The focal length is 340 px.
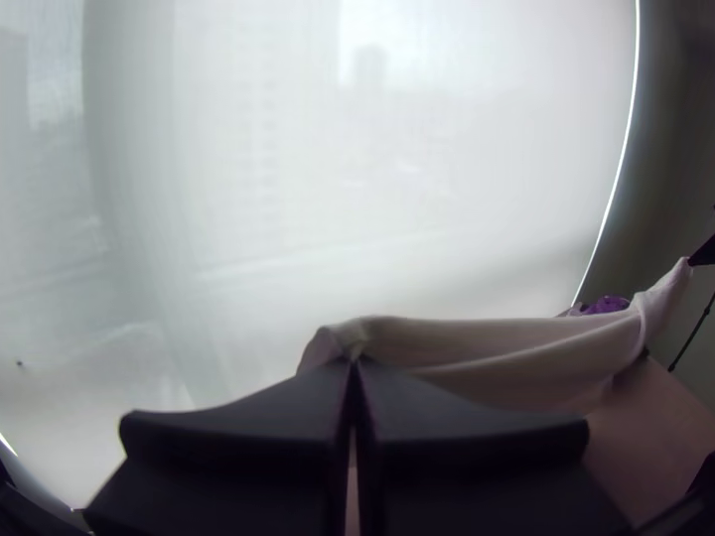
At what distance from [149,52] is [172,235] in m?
0.25

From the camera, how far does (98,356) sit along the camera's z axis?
42.1cm

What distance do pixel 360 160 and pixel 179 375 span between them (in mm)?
464

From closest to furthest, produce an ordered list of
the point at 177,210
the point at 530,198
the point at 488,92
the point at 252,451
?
the point at 252,451, the point at 177,210, the point at 488,92, the point at 530,198

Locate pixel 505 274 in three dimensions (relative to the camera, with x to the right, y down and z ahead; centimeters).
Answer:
(38.0, 1.5, 82.0)

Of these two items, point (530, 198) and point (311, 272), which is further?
point (530, 198)

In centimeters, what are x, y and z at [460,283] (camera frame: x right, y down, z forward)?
(23.0, 3.4, 74.4)

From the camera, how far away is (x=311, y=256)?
1.752 feet

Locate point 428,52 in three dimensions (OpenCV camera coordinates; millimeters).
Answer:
(114, -342, 457)

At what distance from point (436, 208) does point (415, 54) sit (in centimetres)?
28.0

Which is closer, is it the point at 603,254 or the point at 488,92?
the point at 488,92

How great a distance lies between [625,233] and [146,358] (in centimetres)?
150.8

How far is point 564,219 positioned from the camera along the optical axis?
85.5 cm

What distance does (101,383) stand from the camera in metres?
0.44

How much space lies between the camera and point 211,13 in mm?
303

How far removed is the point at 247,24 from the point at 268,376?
578mm

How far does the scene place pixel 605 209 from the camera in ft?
3.22

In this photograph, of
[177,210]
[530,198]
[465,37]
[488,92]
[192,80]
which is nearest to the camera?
[192,80]

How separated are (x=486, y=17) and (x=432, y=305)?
60.0 cm

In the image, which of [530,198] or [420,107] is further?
[530,198]

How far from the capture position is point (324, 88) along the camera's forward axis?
42.1 cm

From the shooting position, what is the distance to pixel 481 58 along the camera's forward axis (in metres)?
0.50

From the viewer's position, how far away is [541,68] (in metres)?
0.57
